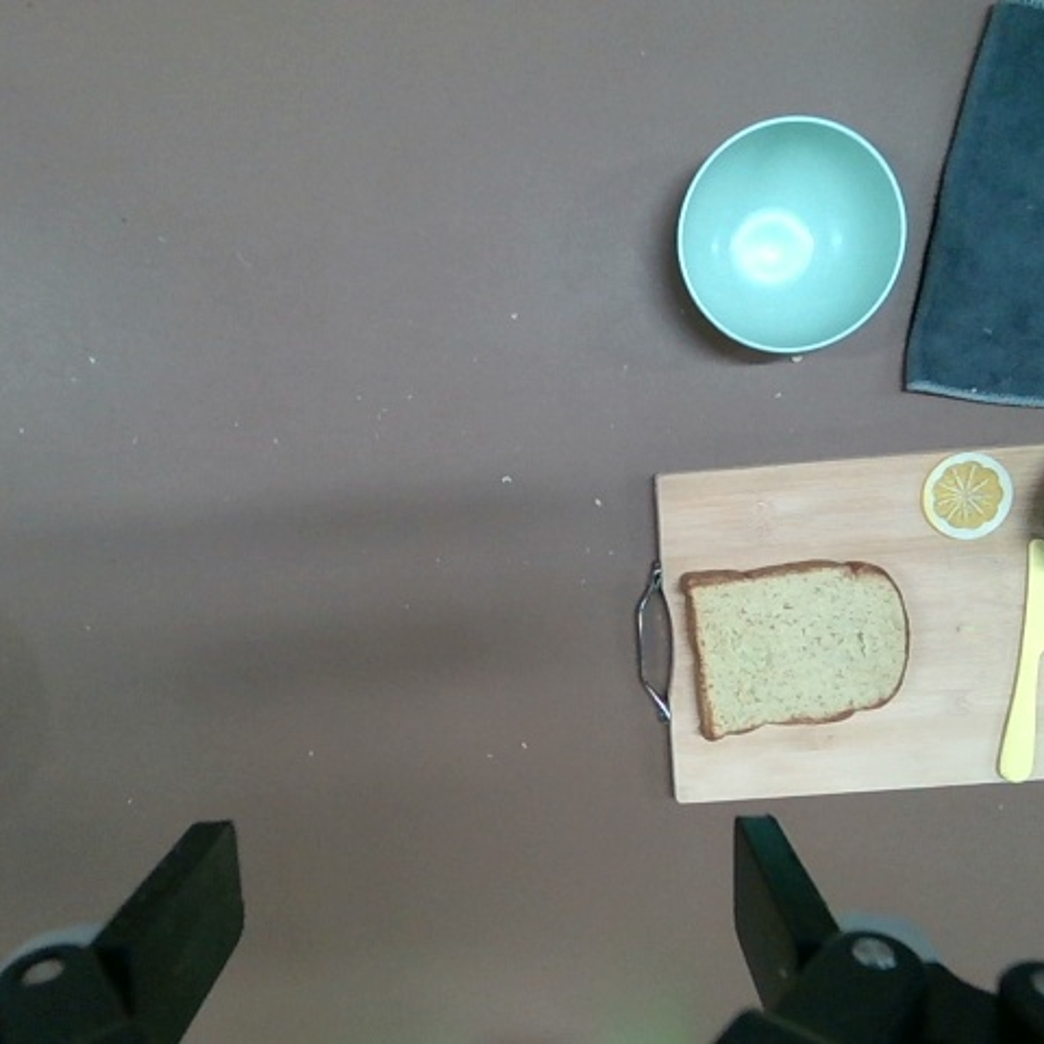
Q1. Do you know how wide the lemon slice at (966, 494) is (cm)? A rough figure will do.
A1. roughly 6 cm

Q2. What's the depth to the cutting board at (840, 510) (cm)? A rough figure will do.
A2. Close to 56 cm.

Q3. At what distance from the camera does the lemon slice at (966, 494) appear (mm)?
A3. Approximately 556 mm.

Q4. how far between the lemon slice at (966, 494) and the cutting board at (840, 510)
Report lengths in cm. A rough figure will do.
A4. Looks like 8 cm.

